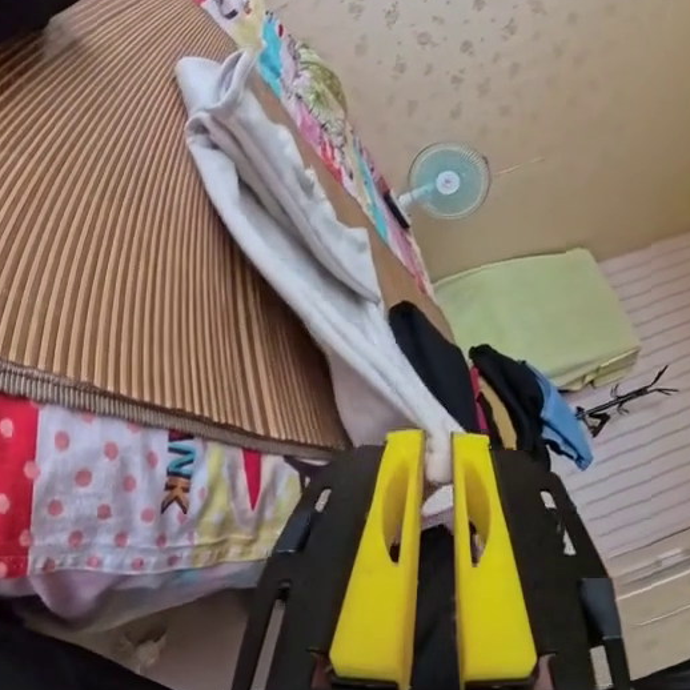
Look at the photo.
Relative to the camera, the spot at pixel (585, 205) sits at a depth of 205 cm.
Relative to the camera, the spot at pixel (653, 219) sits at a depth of 211 cm.
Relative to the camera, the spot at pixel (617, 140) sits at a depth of 163 cm.
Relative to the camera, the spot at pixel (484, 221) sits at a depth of 218 cm.
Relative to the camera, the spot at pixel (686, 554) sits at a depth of 146 cm.
